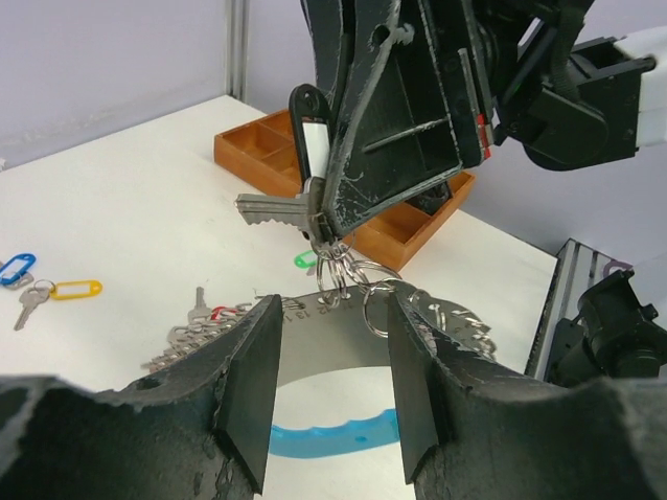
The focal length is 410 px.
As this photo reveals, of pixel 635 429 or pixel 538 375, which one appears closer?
pixel 635 429

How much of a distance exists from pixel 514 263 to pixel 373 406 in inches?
13.53

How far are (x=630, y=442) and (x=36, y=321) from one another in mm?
494

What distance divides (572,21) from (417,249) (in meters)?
0.397

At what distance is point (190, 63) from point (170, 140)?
18.8cm

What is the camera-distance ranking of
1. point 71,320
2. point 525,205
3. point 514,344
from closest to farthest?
point 71,320 < point 514,344 < point 525,205

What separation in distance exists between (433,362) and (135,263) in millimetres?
471

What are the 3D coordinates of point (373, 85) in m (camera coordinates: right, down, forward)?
(0.015, -0.061, 0.150)

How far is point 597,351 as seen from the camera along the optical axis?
1.233 ft

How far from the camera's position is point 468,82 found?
6.68 inches

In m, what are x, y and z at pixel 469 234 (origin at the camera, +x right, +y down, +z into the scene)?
(0.217, -0.024, 0.646)

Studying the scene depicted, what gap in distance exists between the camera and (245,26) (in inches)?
31.52

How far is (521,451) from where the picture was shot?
0.048 meters

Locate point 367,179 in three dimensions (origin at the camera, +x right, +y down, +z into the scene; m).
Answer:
(0.013, -0.026, 0.152)

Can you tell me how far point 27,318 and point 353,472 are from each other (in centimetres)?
35.0

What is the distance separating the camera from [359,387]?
417 mm

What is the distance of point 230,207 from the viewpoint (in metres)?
0.586

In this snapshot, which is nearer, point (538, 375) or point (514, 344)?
point (538, 375)

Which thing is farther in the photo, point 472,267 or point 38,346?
point 472,267

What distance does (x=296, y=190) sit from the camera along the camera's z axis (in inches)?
22.73

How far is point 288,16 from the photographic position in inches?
29.54

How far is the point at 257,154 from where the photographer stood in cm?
69.3

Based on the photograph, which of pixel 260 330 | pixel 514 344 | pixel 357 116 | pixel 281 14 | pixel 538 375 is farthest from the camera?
pixel 281 14
